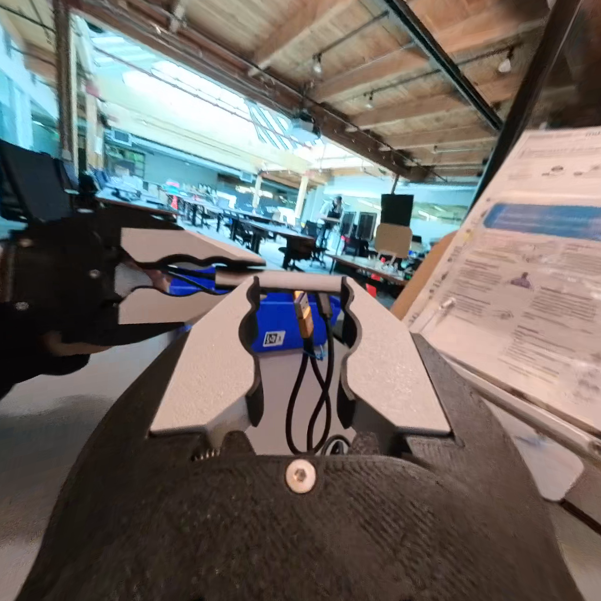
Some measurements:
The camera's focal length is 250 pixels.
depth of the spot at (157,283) 8.8 in
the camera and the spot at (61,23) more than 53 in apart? yes
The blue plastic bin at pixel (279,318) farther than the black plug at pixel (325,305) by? 9.5 in
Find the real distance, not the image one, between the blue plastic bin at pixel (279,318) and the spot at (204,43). 228.4 in
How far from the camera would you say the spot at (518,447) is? 14.5 in
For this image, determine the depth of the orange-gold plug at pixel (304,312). 6.3 in
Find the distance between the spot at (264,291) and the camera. 7.9 in
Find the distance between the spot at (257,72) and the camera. 173.2 in
